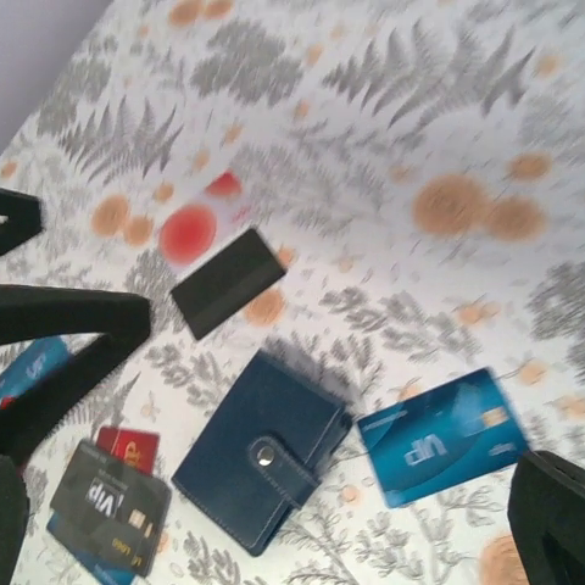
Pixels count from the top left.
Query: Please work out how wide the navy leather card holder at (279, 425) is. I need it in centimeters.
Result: 8 centimeters.
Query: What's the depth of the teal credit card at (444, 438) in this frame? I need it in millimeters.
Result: 299 millimeters.
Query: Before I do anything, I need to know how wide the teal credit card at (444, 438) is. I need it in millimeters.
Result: 53 millimeters.
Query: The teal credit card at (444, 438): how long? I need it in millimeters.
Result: 84 millimeters.
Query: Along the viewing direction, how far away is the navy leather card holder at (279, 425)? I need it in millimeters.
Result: 320 millimeters.
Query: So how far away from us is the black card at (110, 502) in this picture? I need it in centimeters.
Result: 36 centimeters.
